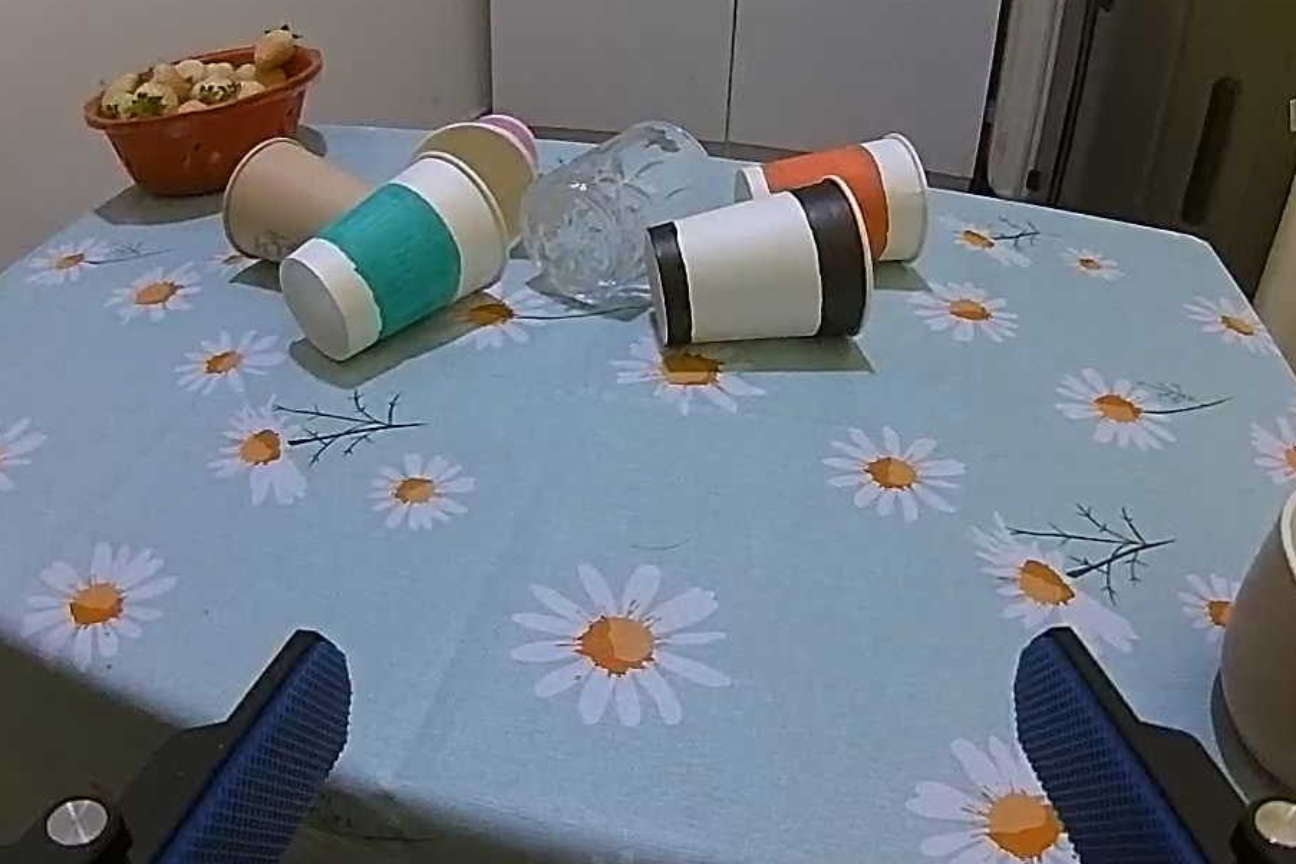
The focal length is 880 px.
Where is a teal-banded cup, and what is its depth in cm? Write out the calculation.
Location: (426, 238)
Endpoints: (302, 333), (491, 192)
Size in the image = sqrt((491 - 302)^2 + (333 - 192)^2) = 236 px
True size: about 10.9 cm
Distance = focal length * true size / size in the image = 880 * 10.9 / 236 = 40.6 cm
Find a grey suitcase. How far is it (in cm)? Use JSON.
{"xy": [1191, 58], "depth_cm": 98.2}
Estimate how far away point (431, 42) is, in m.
1.527
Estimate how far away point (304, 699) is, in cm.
9.8
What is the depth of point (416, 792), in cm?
21.8
